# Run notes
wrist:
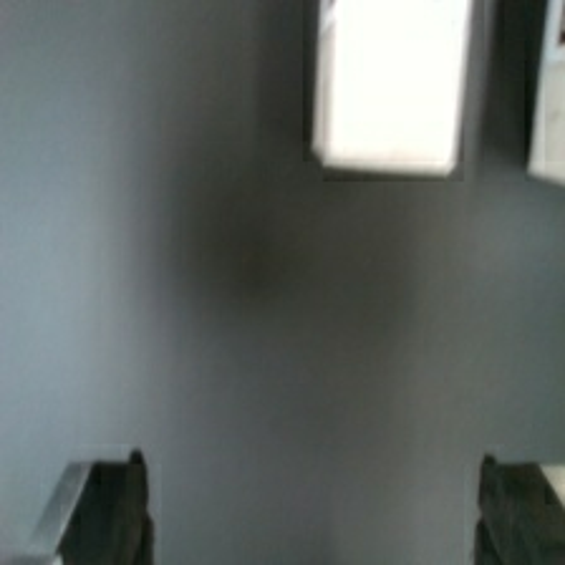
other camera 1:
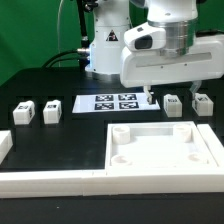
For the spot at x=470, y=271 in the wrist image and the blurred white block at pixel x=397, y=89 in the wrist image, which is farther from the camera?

the spot at x=470, y=271 in the wrist image

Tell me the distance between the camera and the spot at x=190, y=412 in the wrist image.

roughly 13.9 centimeters

